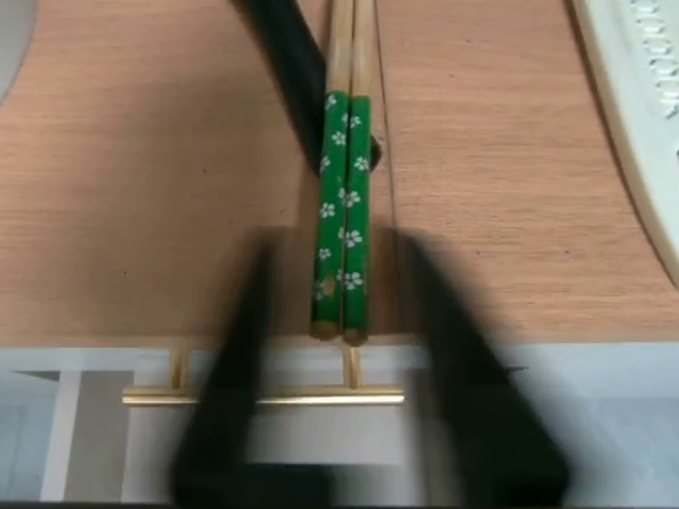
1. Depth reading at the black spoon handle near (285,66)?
about 19 cm
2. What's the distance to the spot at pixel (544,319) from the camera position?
about 18 cm
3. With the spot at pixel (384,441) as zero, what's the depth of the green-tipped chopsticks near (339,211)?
about -37 cm
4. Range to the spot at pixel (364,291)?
about 14 cm
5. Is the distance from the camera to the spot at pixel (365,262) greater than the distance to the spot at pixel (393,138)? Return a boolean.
false
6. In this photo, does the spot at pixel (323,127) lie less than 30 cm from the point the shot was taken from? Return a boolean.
true
